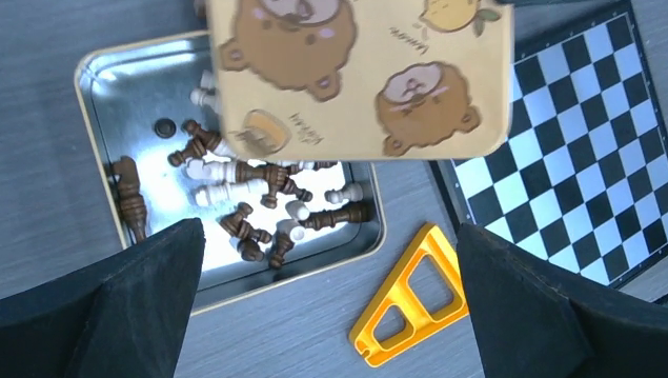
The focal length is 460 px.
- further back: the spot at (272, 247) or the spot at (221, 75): the spot at (272, 247)
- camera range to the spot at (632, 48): 18.6 inches
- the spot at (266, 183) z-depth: 13.9 inches
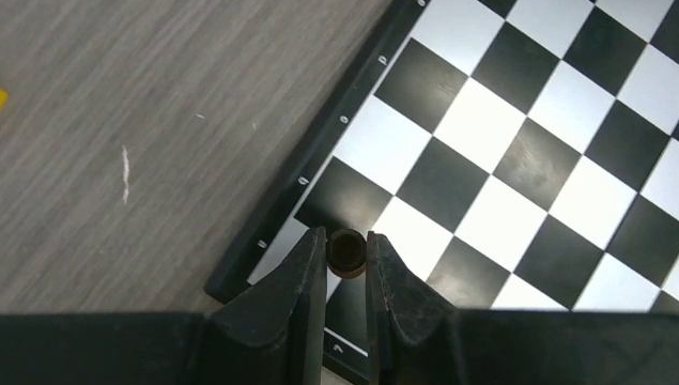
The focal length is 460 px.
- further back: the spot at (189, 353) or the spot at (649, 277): the spot at (649, 277)
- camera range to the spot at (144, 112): 8.3 inches
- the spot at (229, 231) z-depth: 8.3 inches
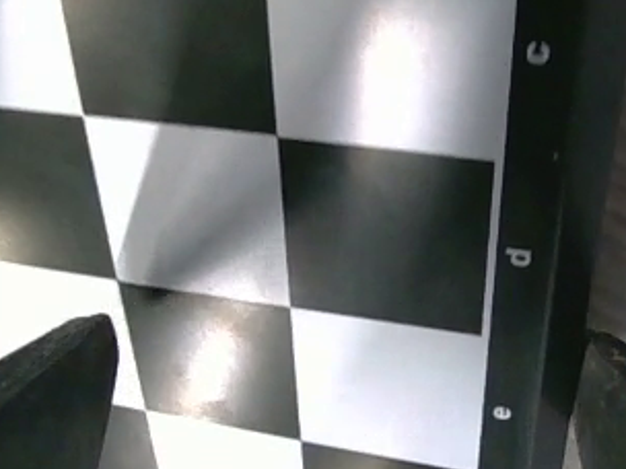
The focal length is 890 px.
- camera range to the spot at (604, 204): 5.3 inches
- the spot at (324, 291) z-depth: 5.9 inches
